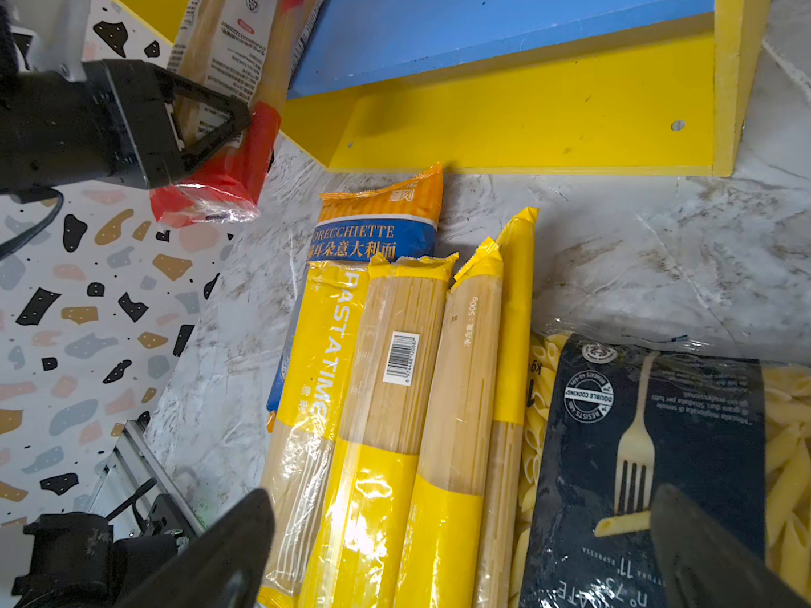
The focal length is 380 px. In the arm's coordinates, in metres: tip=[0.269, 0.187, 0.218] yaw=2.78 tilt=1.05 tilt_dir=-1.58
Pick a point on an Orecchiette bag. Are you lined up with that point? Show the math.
Orecchiette bag: pixel (374, 233)
Where the gripper would land if lowered straight down: (600, 504)
Offset right in the image: about -0.185 m
Offset up in the image: about 0.231 m
Image right, in the arm's axes = (cos(yaw), sin(yaw)) = (cos(2.78), sin(2.78)) = (-0.935, 0.354)
Image up, in the arm's axes = (-sin(yaw), cos(yaw)) = (-0.354, -0.935)
Move = offset right * image right + offset up * image up = -0.185 * (-0.935, 0.354) + 0.231 * (-0.354, -0.935) = (0.091, -0.281) m
Target = tip + move = (0.269, 0.187) + (0.091, -0.281) = (0.360, -0.094) m
Length of the move = sqrt(0.091^2 + (-0.281)^2) = 0.295 m
Lined up (within 0.02 m)? 0.295 >= 0.02, so no
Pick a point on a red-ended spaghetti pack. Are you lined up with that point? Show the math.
Red-ended spaghetti pack: pixel (232, 38)
Where the gripper would land if lowered straight down: (600, 504)
Offset right in the image: about -0.182 m
Offset up in the image: about 0.297 m
Image right, in the arm's axes = (cos(yaw), sin(yaw)) = (cos(2.78), sin(2.78)) = (-0.935, 0.354)
Image up, in the arm's axes = (-sin(yaw), cos(yaw)) = (-0.354, -0.935)
Move = offset right * image right + offset up * image up = -0.182 * (-0.935, 0.354) + 0.297 * (-0.354, -0.935) = (0.065, -0.342) m
Target = tip + move = (0.269, 0.187) + (0.065, -0.342) = (0.334, -0.155) m
Length of the move = sqrt(0.065^2 + (-0.342)^2) = 0.348 m
Lined up (within 0.02 m)? 0.348 >= 0.02, so no
